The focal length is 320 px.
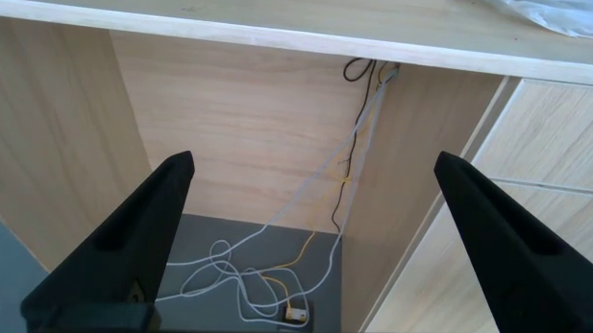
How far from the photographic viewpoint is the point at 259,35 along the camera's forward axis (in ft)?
1.017

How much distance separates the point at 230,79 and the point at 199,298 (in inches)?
29.89

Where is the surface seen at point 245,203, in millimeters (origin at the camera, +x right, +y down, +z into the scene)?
(-204, 150, 1272)

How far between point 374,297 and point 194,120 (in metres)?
0.737

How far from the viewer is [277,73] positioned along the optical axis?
892 mm

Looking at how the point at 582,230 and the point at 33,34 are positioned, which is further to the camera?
the point at 33,34

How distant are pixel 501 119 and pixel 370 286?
555mm

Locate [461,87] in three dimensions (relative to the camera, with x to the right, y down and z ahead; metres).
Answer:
(0.226, -0.108, 0.443)

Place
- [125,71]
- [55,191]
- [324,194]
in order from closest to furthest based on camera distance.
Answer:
[55,191] → [125,71] → [324,194]

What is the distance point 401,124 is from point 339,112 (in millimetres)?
287

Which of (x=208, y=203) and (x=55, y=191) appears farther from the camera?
(x=208, y=203)

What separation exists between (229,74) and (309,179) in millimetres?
458

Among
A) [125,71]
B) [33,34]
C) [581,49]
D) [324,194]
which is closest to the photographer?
[581,49]

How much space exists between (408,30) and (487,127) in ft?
0.467

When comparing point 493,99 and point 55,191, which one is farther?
point 55,191

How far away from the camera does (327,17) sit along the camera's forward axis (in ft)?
1.148

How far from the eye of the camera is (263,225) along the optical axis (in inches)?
51.59

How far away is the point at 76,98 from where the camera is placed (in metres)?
0.781

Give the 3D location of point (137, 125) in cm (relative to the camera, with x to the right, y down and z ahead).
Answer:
(-52.7, -13.7, 105.9)

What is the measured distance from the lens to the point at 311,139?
1.032 m

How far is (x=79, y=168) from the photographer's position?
823 mm

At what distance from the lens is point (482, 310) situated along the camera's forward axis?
64.1cm

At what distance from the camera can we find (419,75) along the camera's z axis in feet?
2.060
